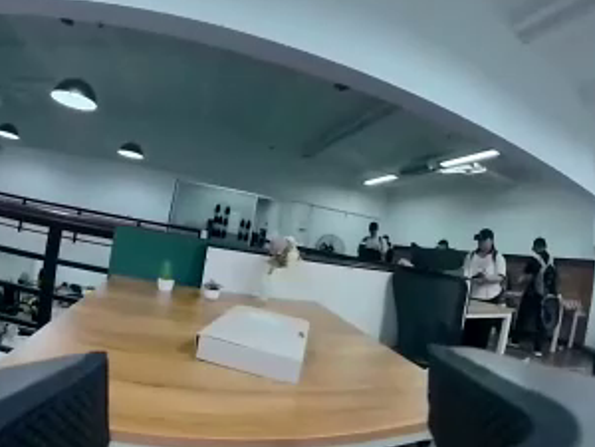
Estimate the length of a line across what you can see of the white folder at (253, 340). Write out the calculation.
Physical size ~ 24.3 cm
Opposite edges: (203, 328), (304, 353)
Size in the image = sqrt((304 - 203)**2 + (353 - 328)**2) = 104 px
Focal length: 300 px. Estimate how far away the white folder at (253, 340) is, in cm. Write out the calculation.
Distance = focal length * physical size / size in the image = 300 * 24.3 / 104 = 70.1 cm
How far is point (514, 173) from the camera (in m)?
4.61
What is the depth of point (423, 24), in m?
1.92
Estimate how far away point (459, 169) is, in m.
4.76
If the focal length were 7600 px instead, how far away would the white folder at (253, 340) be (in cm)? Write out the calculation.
Distance = focal length * physical size / size in the image = 7600 * 24.3 / 104 = 1775.8 cm
